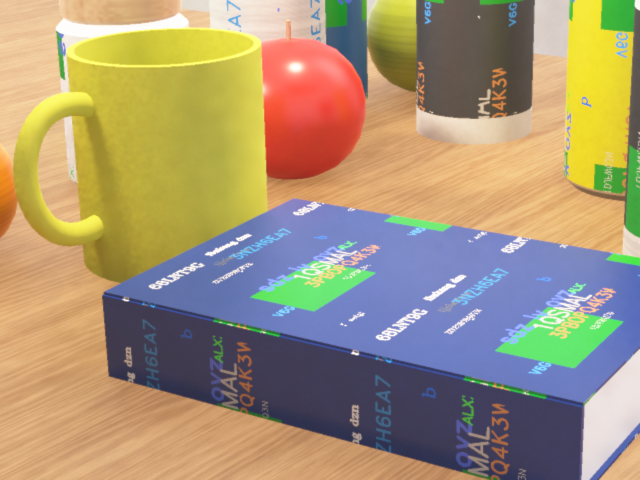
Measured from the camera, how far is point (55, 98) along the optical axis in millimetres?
566

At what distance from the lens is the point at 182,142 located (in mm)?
572

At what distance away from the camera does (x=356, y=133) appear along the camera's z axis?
718 millimetres

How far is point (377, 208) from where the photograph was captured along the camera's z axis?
685mm

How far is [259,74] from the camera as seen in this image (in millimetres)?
596

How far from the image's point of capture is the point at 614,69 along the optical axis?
26.14 inches

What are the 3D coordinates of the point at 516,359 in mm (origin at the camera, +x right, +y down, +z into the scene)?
(61, 37, 434)

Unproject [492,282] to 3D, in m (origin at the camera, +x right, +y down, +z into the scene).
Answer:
(0.062, 0.015, 0.497)

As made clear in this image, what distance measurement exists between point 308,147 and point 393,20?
0.202 meters

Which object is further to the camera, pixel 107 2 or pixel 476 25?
pixel 476 25

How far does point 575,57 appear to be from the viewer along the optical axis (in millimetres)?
683

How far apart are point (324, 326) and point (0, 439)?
0.375 ft

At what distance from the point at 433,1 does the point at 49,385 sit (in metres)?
0.367

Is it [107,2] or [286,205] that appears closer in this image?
[286,205]

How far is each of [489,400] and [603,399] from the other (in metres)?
0.036

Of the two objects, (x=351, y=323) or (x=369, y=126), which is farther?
(x=369, y=126)

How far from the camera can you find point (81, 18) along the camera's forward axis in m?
0.684
